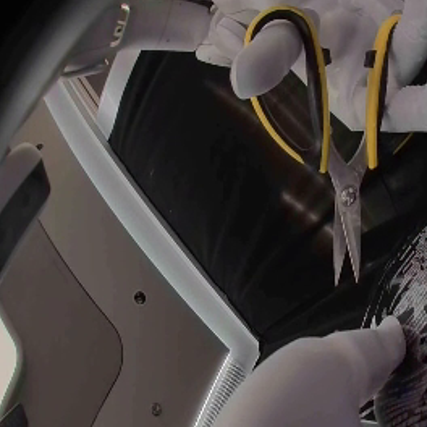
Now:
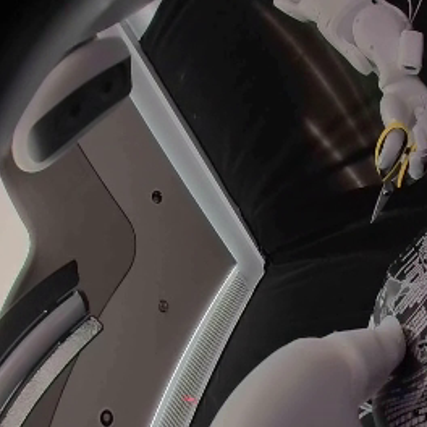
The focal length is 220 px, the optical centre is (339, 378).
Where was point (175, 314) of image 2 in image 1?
[169, 415]
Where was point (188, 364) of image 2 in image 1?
out of view
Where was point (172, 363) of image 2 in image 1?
out of view
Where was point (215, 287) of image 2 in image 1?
[210, 380]
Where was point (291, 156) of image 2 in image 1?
[267, 228]
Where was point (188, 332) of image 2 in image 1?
out of view
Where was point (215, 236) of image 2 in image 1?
[204, 327]
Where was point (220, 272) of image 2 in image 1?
[214, 363]
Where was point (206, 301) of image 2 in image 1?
[201, 397]
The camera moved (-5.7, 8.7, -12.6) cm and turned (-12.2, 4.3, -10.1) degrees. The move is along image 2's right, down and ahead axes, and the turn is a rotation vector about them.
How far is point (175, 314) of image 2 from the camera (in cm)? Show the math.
In image 1: (169, 415)
Lens distortion: too large to triangulate
Depth ≈ 108.9 cm
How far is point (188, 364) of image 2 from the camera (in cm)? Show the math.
In image 1: out of view, so can't triangulate
Depth ≈ 117.7 cm
